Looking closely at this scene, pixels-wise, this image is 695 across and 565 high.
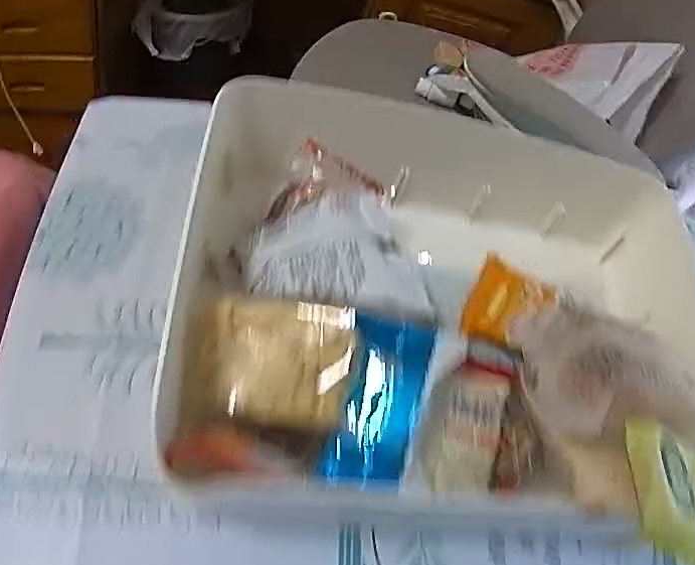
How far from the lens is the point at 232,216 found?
395 millimetres

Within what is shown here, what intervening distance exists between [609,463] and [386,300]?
0.137 m

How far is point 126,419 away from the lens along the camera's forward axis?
12.35 inches

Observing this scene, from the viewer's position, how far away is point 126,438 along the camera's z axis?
1.010ft

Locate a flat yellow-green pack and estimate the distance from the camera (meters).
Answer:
[674,491], 0.223 meters

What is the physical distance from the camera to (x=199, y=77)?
4.532 feet

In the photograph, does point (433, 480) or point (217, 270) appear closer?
point (433, 480)

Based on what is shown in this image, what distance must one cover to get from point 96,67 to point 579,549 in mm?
1207

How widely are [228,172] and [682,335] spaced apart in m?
0.312

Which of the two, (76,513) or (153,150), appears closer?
(76,513)

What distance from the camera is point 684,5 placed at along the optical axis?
674 millimetres

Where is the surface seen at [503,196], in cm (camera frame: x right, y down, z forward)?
(10.8, -6.3, 42.8)

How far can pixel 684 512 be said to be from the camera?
0.218 meters

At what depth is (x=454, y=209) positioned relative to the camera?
0.440 m

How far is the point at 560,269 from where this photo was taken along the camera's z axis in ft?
1.466

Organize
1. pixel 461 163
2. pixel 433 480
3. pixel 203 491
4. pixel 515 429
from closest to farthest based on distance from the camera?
pixel 203 491 → pixel 433 480 → pixel 515 429 → pixel 461 163

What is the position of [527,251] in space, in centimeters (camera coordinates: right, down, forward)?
(13.2, -2.7, 44.7)

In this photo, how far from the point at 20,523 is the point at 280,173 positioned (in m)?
0.268

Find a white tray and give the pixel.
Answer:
(655, 238)
